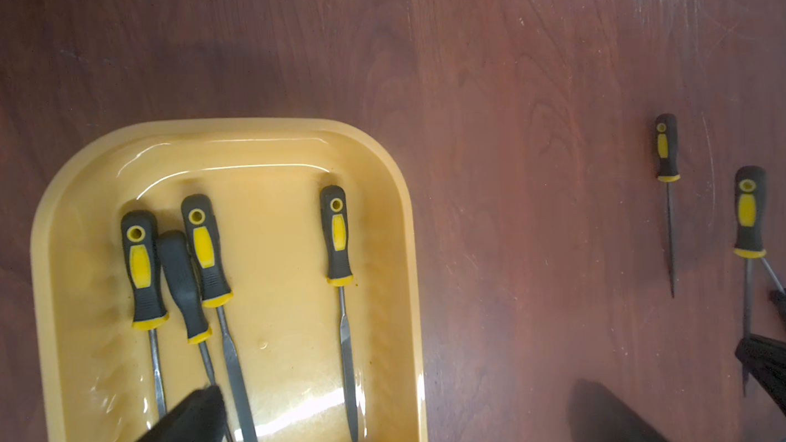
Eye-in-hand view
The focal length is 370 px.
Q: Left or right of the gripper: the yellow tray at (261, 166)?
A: left
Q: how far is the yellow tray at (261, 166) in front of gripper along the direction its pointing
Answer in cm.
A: 15.7 centimetres
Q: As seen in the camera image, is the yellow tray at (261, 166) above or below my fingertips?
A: above
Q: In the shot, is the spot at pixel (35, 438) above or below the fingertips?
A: below
